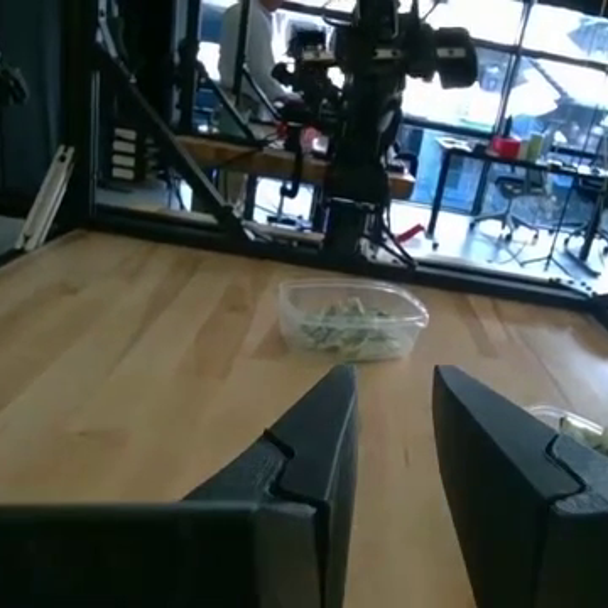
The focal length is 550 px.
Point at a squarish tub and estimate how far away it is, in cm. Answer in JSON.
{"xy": [350, 318], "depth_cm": 52.2}
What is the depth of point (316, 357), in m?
0.509
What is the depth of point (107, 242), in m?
0.714
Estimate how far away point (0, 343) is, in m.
0.434
